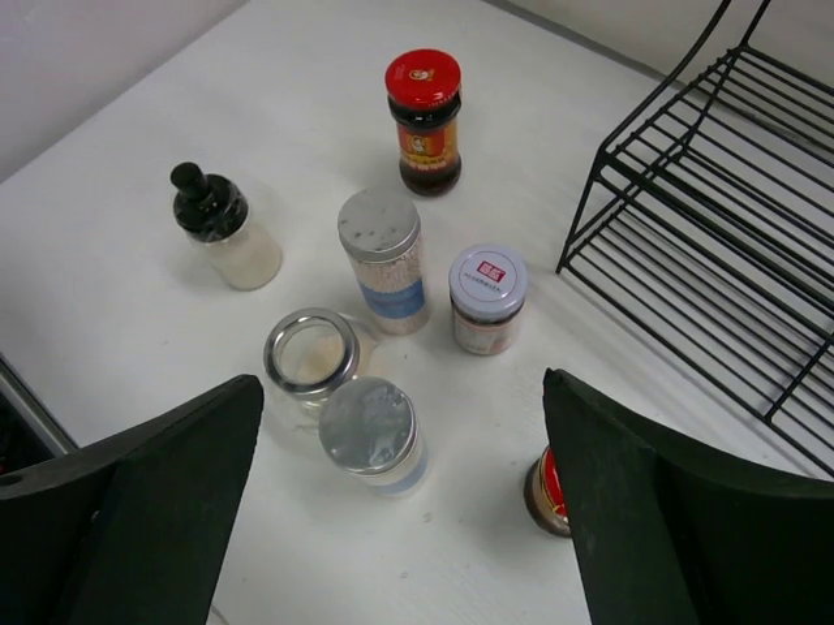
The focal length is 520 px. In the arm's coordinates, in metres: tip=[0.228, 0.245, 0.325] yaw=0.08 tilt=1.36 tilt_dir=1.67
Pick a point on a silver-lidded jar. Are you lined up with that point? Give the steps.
Silver-lidded jar: pixel (369, 432)
Where the gripper would land, going straight down: (443, 515)
Error right in the picture ≈ -0.036 m
Error up in the picture ≈ 0.028 m
Picture right, in the arm's axes = (cos(yaw), sin(yaw)) = (cos(0.08), sin(0.08)) = (0.997, 0.080)
Picture up, in the arm's axes = (-sin(yaw), cos(yaw)) = (-0.080, 0.997)
Move = error right * picture right + error up * picture up = -0.036 * (0.997, 0.080) + 0.028 * (-0.080, 0.997) = (-0.038, 0.025) m
Goal = tip + move = (0.228, 0.245) + (-0.038, 0.025) = (0.190, 0.270) m
Length of the move = sqrt((-0.038)^2 + 0.025^2) = 0.045 m
Lined up (within 0.02 m)? 0.045 >= 0.02, so no
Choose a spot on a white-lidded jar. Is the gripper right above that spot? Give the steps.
White-lidded jar: pixel (488, 276)
Where the gripper would land, going straight down: (443, 515)
Error right in the picture ≈ 0.042 m
Error up in the picture ≈ 0.159 m
Picture right, in the arm's axes = (cos(yaw), sin(yaw)) = (cos(0.08), sin(0.08)) = (0.997, 0.080)
Picture up, in the arm's axes = (-sin(yaw), cos(yaw)) = (-0.080, 0.997)
Move = error right * picture right + error up * picture up = 0.042 * (0.997, 0.080) + 0.159 * (-0.080, 0.997) = (0.029, 0.162) m
Goal = tip + move = (0.228, 0.245) + (0.029, 0.162) = (0.257, 0.407) m
Length of the move = sqrt(0.029^2 + 0.162^2) = 0.165 m
Lined up (within 0.02 m)? 0.165 >= 0.02, so no
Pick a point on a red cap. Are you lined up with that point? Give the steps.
Red cap: pixel (424, 77)
Where the gripper would land, going straight down: (443, 515)
Error right in the picture ≈ -0.002 m
Error up in the picture ≈ 0.330 m
Picture right, in the arm's axes = (cos(yaw), sin(yaw)) = (cos(0.08), sin(0.08)) = (0.997, 0.080)
Picture up, in the arm's axes = (-sin(yaw), cos(yaw)) = (-0.080, 0.997)
Move = error right * picture right + error up * picture up = -0.002 * (0.997, 0.080) + 0.330 * (-0.080, 0.997) = (-0.028, 0.329) m
Goal = tip + move = (0.228, 0.245) + (-0.028, 0.329) = (0.200, 0.574) m
Length of the move = sqrt((-0.028)^2 + 0.329^2) = 0.330 m
Lined up (within 0.02 m)? 0.330 >= 0.02, so no
